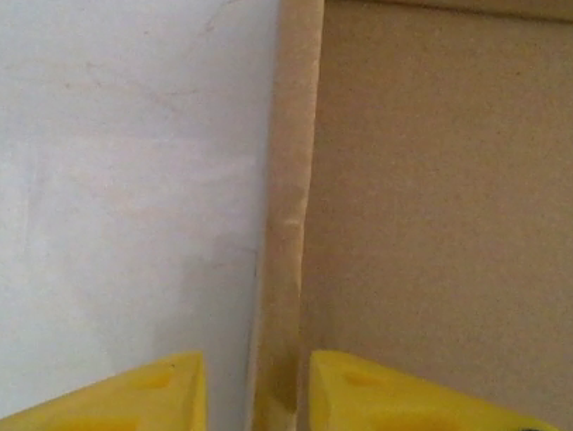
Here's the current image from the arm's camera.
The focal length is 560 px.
Depth ordering question: the spot at x=103, y=248 in front of the spot at x=282, y=265 relative to the camera?
a: Yes
b: No
b
Tell me the distance between the spot at x=199, y=268 and the spot at x=282, y=265.
a: 5.4 cm
b: 13.2 cm
c: 8.4 cm
d: 3.5 cm
a
Let me know the depth of the spot at x=252, y=269.
a: 26.2 cm
b: 15.0 cm
c: 45.6 cm
b
